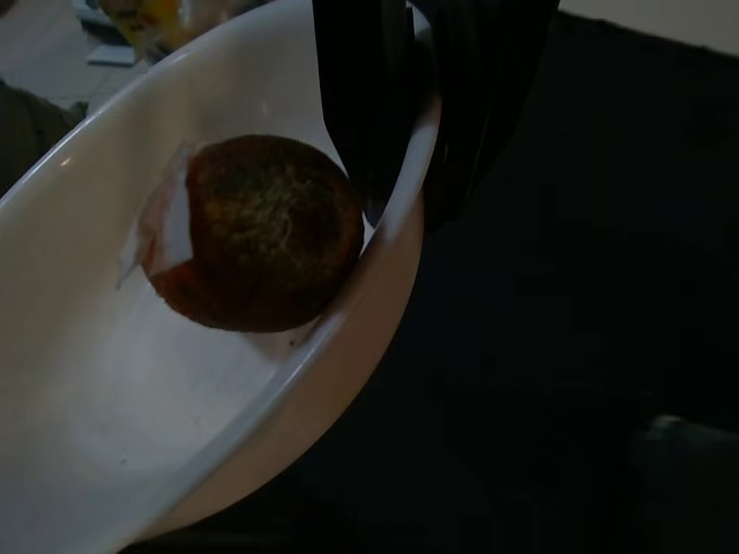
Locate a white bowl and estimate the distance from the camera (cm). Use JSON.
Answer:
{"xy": [139, 381], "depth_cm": 15.1}

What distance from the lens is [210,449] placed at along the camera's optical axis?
62mm

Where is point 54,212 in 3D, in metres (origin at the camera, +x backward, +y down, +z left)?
(-0.164, -0.025, 0.112)

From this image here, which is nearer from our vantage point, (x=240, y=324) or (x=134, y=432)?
(x=240, y=324)

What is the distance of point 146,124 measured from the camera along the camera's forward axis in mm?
167

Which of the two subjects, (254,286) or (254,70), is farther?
(254,70)

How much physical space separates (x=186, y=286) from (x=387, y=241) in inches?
1.38

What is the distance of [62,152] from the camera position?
166 mm

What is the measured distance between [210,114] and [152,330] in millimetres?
79

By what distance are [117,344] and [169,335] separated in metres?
0.024

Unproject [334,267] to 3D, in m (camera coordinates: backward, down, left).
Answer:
(-0.075, -0.003, 0.006)

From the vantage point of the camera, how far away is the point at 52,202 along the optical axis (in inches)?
6.43

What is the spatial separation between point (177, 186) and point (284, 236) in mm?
22

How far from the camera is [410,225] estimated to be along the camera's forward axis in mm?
75

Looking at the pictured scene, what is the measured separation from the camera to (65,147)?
167 millimetres

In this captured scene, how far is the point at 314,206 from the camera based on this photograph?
0.252 ft

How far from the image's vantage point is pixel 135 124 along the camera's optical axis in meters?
0.167

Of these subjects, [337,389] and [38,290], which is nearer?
[337,389]
